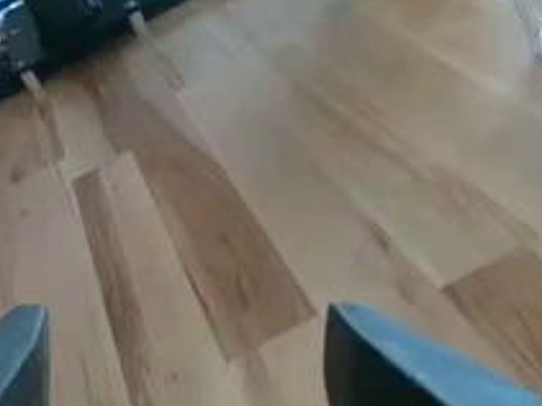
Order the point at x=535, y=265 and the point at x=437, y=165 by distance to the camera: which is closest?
point at x=535, y=265
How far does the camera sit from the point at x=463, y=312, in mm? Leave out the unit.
330
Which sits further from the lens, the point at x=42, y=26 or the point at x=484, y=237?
point at x=42, y=26
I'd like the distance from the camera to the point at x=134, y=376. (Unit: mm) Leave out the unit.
365
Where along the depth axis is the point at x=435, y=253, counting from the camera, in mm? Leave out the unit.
362
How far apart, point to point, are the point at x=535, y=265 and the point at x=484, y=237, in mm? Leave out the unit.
27
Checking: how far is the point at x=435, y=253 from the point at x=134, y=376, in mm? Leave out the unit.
138
